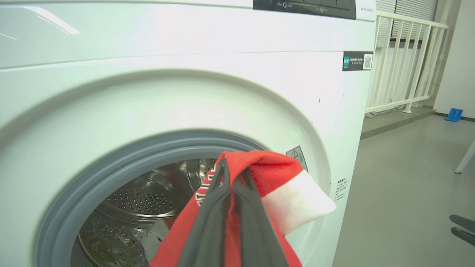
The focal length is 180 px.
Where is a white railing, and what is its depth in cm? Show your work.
Position in the image: (404, 63)
Opposite edges: (401, 105), (413, 18)
Apparent size = √((413 - 401)² + (105 - 18)²) = 88 px
Actual size ≈ 66.2 cm
Depth = focal length · actual size / apparent size = 180 · 66.2 / 88 = 135.4 cm
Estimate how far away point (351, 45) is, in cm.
22.3
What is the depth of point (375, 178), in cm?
102.7
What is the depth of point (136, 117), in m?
0.158
